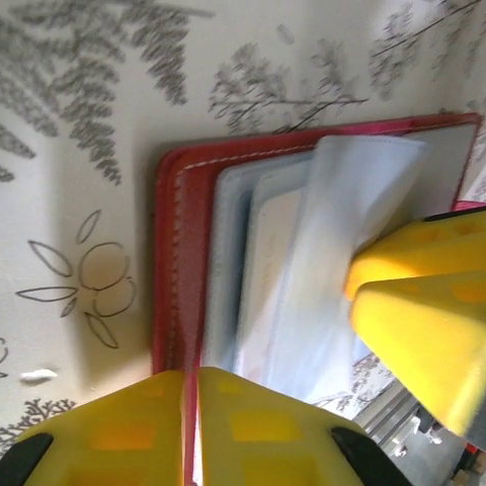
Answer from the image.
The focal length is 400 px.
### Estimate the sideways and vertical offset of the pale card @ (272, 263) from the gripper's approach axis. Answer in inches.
Right 0.8 inches, then up 0.9 inches

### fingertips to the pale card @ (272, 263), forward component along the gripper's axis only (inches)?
0.8 inches

